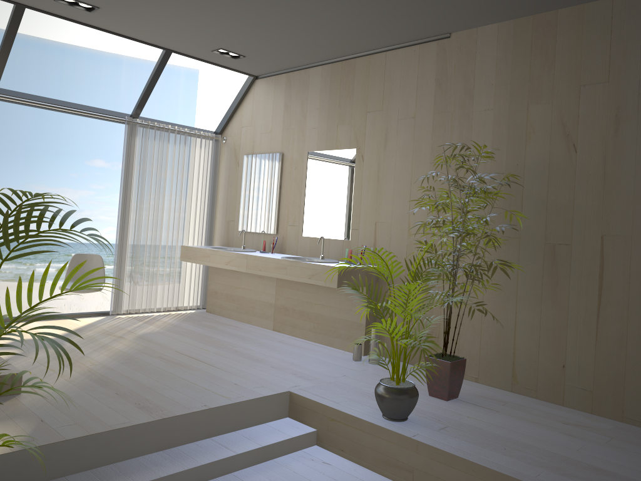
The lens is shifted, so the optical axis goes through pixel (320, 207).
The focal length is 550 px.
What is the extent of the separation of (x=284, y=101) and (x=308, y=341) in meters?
2.54

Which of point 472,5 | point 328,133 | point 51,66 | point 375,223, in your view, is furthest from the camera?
point 51,66

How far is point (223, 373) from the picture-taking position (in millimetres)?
3956

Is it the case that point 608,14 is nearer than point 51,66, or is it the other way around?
point 608,14

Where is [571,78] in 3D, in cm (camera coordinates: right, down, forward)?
(175, -89, 385)

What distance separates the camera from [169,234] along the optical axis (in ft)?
20.4

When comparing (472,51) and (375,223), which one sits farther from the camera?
(375,223)

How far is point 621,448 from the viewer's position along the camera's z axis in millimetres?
3024

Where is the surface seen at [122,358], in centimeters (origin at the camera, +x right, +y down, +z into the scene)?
(-149, 114, 418)

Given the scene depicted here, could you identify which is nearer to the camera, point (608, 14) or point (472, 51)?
point (608, 14)

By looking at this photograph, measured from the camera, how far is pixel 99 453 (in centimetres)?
275

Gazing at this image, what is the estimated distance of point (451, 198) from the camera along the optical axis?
372 centimetres

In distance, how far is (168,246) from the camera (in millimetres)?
6219

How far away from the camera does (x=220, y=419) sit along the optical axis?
3.26m

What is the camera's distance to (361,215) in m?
5.10

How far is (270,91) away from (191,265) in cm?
218

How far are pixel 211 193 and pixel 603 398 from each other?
459cm

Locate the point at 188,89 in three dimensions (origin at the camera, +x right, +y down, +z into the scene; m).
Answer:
(-3.94, -3.49, 16.49)

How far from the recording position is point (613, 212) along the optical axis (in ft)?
11.8

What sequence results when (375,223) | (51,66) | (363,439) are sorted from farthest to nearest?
(51,66) → (375,223) → (363,439)

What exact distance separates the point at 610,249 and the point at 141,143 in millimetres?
4559

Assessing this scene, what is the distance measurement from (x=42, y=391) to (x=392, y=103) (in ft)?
11.4

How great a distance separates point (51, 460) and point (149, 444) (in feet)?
1.66
